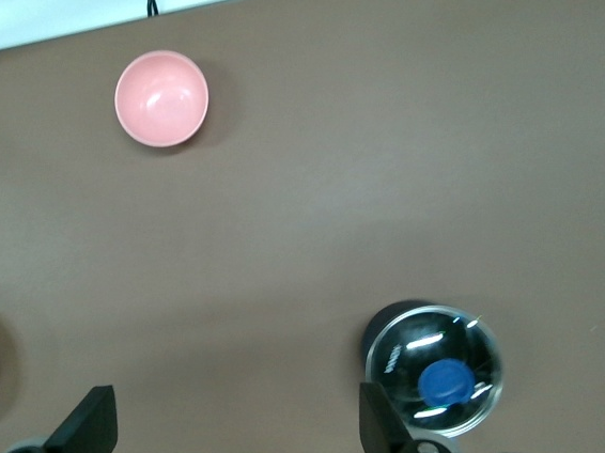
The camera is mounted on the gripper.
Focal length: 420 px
[request] Which way, right or left, should the pink plate near 161,90 be shifted to be centred horizontally in the image? Answer in JSON.
[reply] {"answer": "right"}
[request] Do you think the pink plate near 161,90 is narrow enough for the gripper fingers if they open to 8 centimetres? Answer in JSON.
[reply] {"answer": false}
